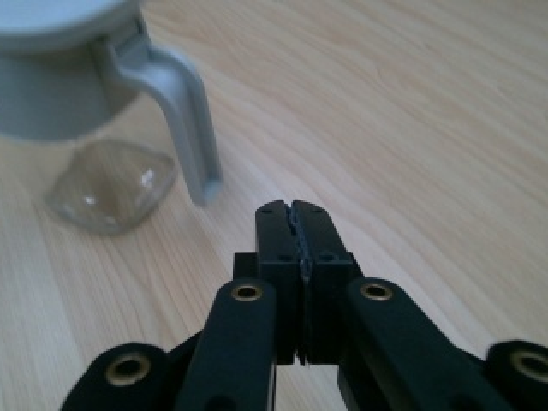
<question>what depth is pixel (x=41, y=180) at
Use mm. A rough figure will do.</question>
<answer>roughly 224 millimeters</answer>
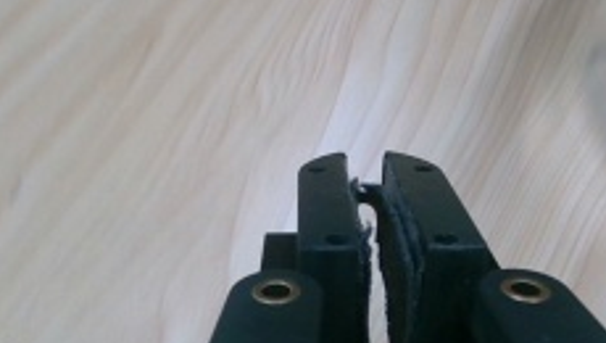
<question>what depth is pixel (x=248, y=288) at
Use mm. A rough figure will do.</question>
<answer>roughly 77 millimeters</answer>
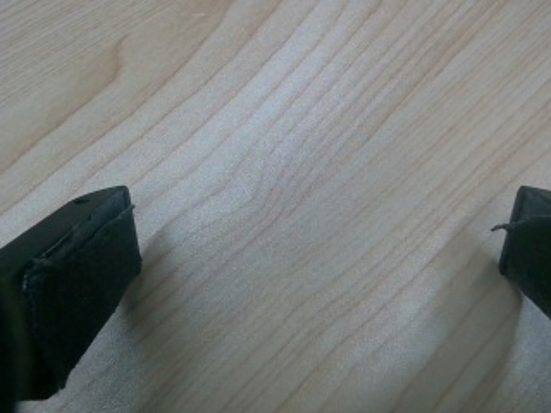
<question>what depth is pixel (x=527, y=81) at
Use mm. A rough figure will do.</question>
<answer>roughly 122 millimeters</answer>
